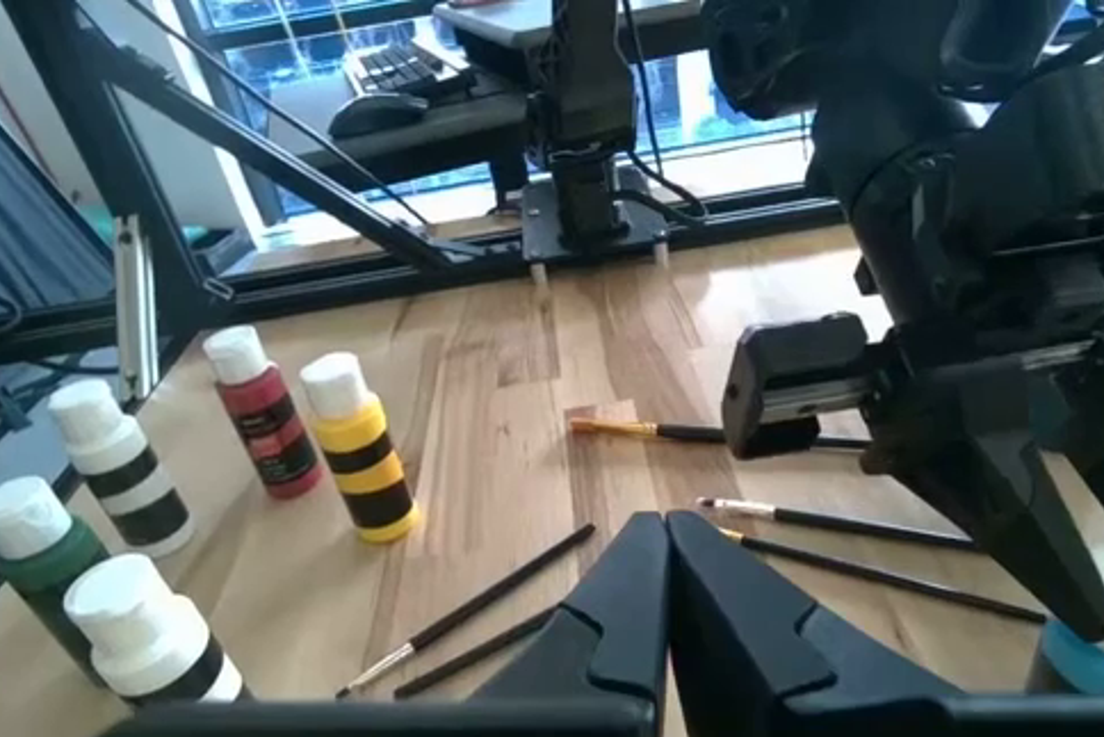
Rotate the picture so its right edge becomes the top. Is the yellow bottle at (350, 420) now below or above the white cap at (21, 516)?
above
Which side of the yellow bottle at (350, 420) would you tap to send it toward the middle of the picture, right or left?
left
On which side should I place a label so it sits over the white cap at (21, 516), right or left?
left
